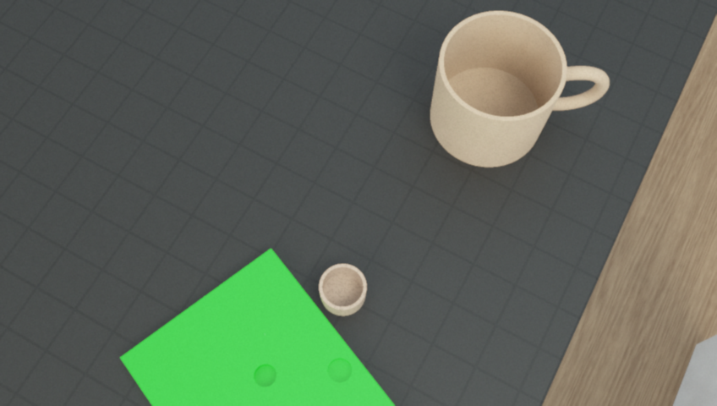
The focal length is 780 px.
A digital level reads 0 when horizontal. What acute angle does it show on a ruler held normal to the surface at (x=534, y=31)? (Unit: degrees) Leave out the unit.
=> 1
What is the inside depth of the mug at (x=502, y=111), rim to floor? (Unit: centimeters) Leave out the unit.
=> 7.2
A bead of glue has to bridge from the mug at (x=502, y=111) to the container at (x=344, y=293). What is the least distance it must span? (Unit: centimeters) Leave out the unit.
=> 12.4
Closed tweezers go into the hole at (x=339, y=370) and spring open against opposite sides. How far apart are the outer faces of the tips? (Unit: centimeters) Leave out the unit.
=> 1.7
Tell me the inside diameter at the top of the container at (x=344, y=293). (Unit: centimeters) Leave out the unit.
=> 2.9
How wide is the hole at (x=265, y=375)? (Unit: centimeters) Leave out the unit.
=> 1.6
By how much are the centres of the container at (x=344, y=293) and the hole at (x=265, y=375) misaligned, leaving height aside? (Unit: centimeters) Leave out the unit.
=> 8.1
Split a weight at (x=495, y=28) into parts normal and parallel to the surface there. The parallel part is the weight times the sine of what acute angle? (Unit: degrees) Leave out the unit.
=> 90
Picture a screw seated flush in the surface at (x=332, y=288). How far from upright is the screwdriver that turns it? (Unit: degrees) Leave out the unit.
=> 0
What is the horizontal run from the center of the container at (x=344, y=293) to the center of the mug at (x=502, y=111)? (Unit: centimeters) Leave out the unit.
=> 18.6
